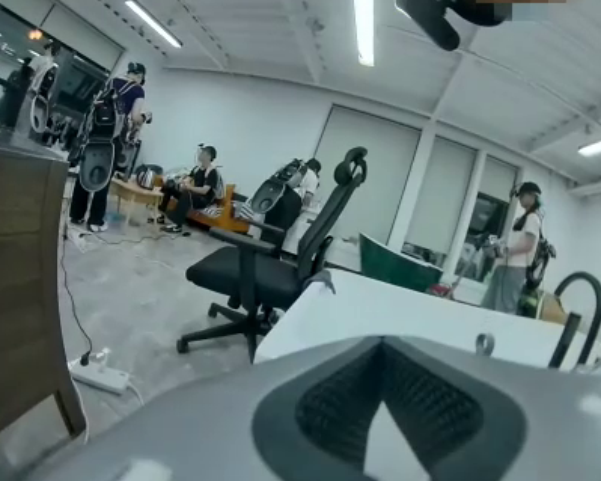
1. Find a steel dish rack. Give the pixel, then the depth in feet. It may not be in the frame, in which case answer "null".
null
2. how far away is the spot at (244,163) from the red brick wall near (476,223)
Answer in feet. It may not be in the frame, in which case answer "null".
null
